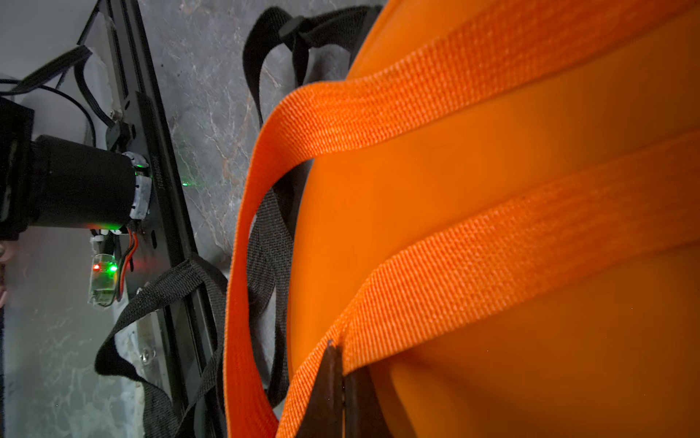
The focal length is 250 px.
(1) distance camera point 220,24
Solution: 20.5 centimeters.
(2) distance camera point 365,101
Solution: 8.1 centimeters.
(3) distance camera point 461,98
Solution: 7.0 centimeters.
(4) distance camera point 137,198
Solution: 20.3 centimeters.
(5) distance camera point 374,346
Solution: 7.5 centimeters.
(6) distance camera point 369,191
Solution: 8.8 centimeters.
